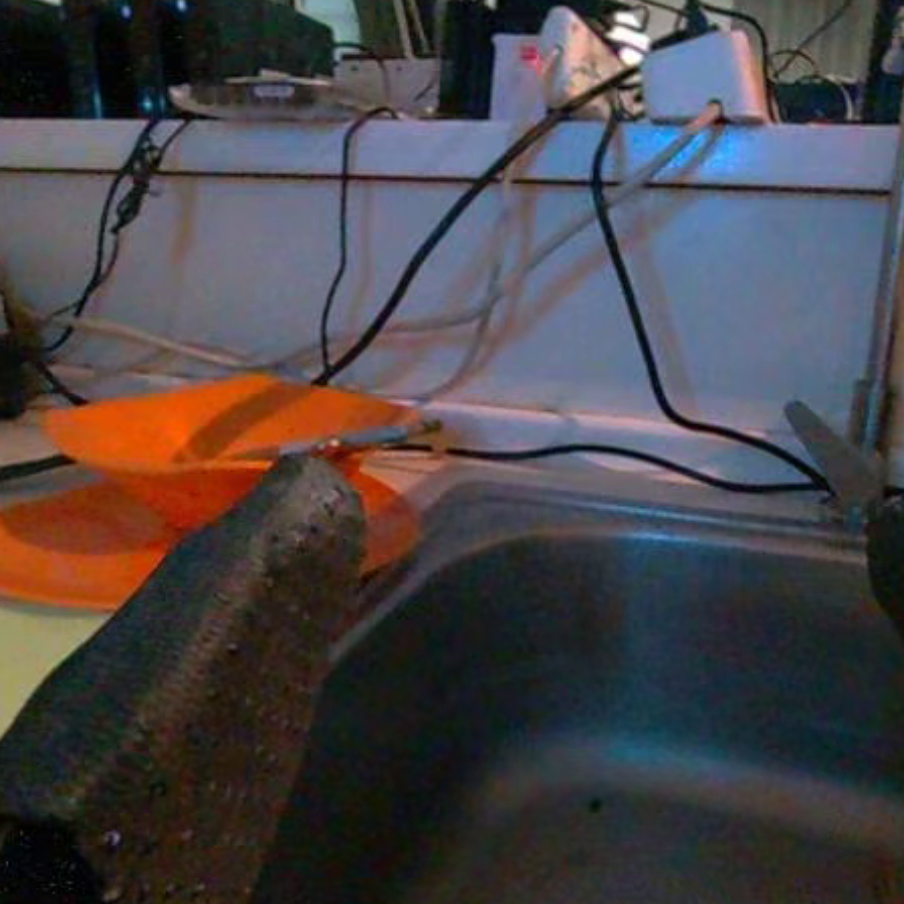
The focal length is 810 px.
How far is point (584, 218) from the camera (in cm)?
50.3
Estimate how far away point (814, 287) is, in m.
0.495
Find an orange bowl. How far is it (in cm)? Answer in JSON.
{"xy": [168, 446], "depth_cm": 49.4}
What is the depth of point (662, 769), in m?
0.497
